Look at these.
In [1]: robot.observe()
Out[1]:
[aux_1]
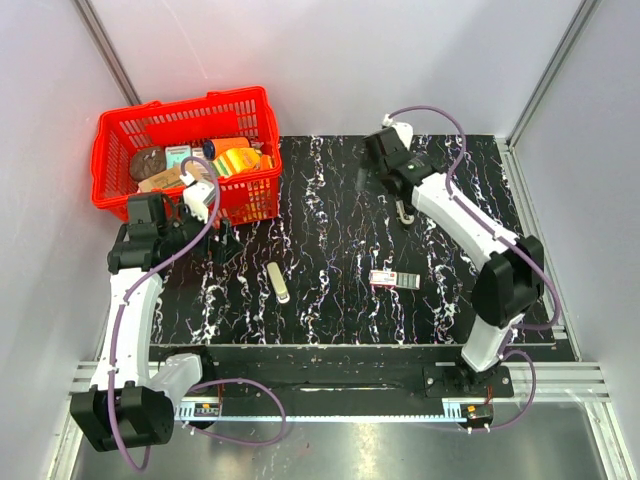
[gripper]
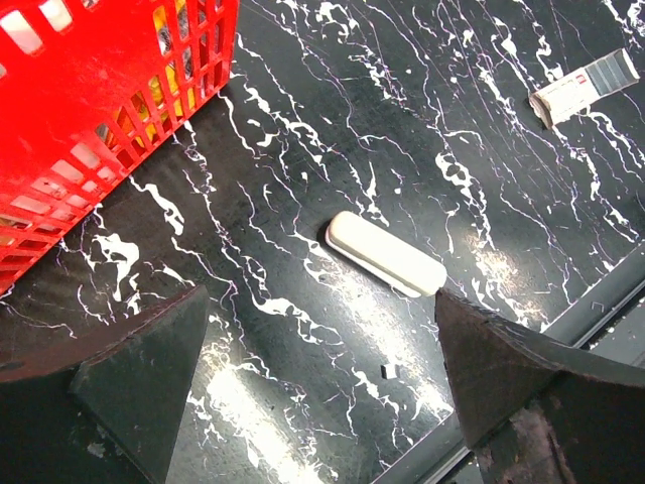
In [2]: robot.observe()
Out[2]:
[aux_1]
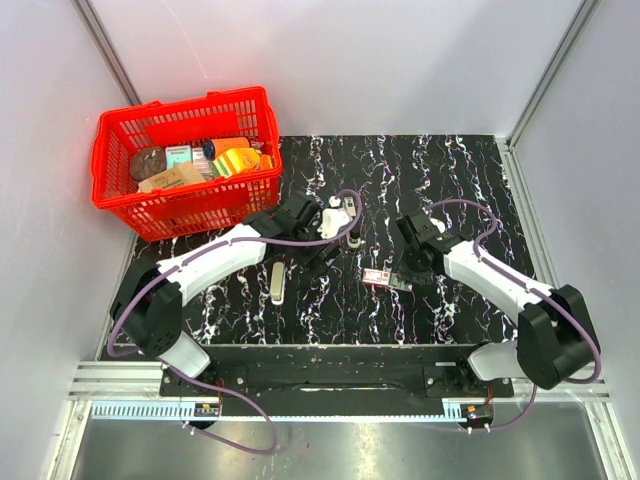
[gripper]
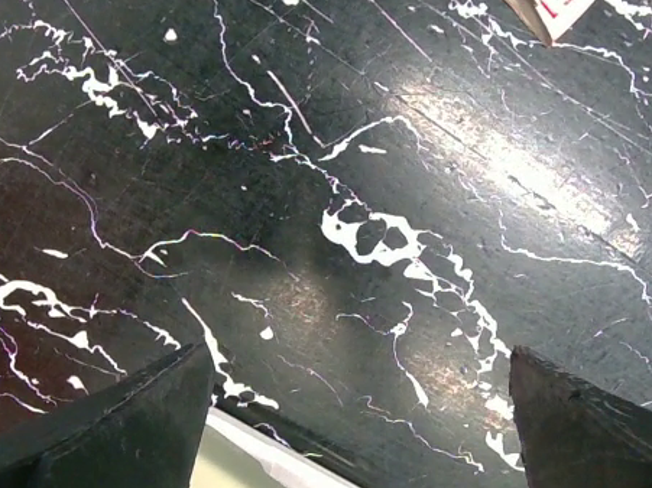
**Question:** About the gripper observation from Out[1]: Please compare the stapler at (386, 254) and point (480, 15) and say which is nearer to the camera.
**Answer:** The stapler at (386, 254)

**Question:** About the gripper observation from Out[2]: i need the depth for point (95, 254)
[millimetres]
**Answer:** 246 mm

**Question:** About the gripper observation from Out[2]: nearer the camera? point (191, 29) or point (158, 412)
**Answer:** Point (158, 412)

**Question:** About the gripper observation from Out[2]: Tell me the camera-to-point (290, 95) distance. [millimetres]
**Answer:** 229 mm

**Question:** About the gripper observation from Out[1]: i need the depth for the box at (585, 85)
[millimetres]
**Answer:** 416 mm

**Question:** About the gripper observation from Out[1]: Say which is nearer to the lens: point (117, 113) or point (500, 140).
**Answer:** Point (117, 113)

